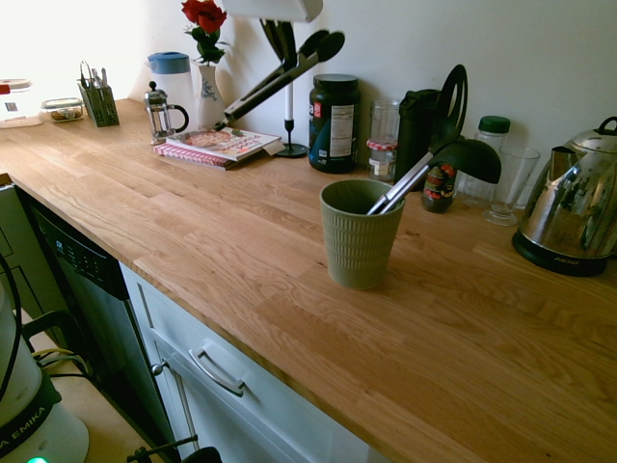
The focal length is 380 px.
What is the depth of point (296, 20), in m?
0.57
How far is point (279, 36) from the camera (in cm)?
62.7
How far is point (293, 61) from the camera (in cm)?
67.5
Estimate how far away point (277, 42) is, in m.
0.64
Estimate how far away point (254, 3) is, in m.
0.59
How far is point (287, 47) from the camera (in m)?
0.65
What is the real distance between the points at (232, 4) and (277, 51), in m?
0.10
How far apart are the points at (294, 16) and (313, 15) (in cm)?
3.2
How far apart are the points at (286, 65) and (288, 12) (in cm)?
11.2
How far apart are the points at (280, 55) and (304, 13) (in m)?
0.12
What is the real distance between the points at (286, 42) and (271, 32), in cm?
3.0
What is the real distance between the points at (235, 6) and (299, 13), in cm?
14.3
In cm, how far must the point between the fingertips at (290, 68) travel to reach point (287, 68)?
1.5
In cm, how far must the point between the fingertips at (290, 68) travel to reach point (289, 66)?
1.5
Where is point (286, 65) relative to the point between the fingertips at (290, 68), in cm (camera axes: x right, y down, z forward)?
-0.6, 0.2, -1.7
